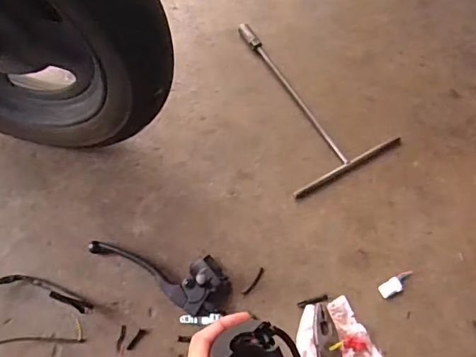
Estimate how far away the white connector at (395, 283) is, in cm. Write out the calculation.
Endpoints: (378, 291), (412, 272)
Real size ≈ 5.2 cm
Apparent size = sqrt((412 - 378)^2 + (291 - 272)^2) = 39 px
Focal length ≈ 460 px
Distance from the camera = focal length * real size / apparent size = 460 * 5.2 / 39 = 61.3 cm
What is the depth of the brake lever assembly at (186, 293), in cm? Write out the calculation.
Endpoints: (89, 251), (222, 268)
Real size ≈ 17.0 cm
Apparent size = sqrt((222 - 89)^2 + (268 - 251)^2) = 134 px
Distance from the camera = focal length * real size / apparent size = 460 * 17.0 / 134 = 58.4 cm
